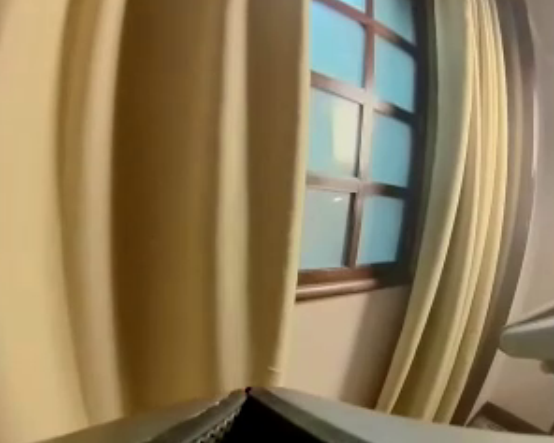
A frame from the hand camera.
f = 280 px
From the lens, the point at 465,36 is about thirty inches away.
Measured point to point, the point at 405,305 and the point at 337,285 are seventeen inches apart.
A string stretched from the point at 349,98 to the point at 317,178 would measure ten inches.
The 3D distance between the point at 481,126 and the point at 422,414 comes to forty-four inches.
